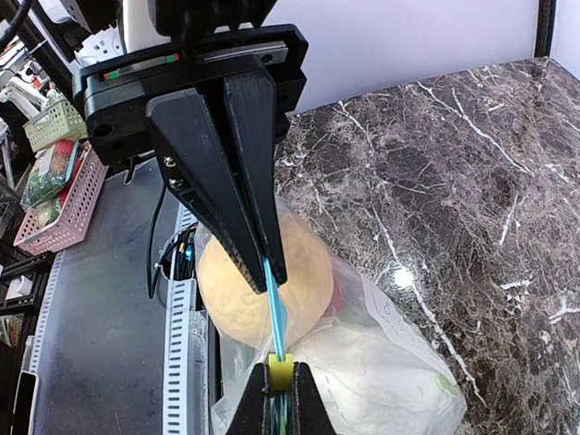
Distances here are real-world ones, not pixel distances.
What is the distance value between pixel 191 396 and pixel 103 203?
50.0 centimetres

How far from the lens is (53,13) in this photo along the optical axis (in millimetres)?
251

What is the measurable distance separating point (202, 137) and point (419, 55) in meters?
0.576

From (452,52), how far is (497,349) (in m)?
0.539

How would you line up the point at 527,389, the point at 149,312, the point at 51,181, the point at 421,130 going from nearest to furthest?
the point at 527,389
the point at 149,312
the point at 421,130
the point at 51,181

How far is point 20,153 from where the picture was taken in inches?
99.54

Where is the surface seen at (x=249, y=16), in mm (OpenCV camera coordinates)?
(-11, -56, 74)

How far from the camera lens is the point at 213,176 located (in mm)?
103

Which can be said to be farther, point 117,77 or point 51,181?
point 51,181

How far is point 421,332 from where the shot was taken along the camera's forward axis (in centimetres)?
29.9

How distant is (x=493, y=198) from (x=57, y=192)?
82.5 centimetres

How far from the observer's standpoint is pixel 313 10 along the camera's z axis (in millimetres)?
454

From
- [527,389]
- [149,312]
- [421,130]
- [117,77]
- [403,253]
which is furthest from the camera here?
[421,130]

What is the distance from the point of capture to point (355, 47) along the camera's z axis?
50.7cm

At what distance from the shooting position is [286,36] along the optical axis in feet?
0.408

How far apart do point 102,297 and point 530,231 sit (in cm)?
65.4

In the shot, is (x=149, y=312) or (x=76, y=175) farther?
(x=76, y=175)

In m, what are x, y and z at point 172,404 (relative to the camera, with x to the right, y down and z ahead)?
(-0.144, 0.234, 0.326)

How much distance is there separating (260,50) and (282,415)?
0.451 ft

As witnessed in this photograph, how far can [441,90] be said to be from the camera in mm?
502

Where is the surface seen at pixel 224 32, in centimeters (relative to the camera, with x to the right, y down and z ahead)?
(-2.7, -7.8, 11.5)

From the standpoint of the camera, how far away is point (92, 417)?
0.338 m

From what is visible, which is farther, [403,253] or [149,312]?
[149,312]
